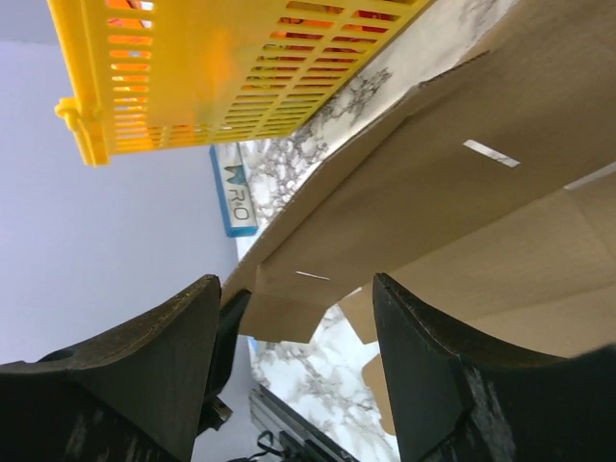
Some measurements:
Distance between pixel (156, 230) and pixel (147, 70) please
(in centimeters) Just the number.
55.7
How far is pixel (156, 230) from where the picture was taken? (in centimeters) Just the number.
77.0
How far from pixel (155, 333) is pixel (586, 284)? (in centimeters) Just the number.
20.5
How far is pixel (125, 75) away from pixel (259, 416)? (in centimeters) Just the number.
69.8
How far away from the viewer does pixel (125, 75) sit? (in centimeters) Just the number.
25.8
Compute the depth of pixel (147, 70) in camera coordinates. (in centimeters) Just the number.
26.2
Say the depth of pixel (182, 350). (in centimeters) Just the number.
10.7
Nearer to camera: pixel (259, 416), or pixel (155, 333)?
pixel (155, 333)
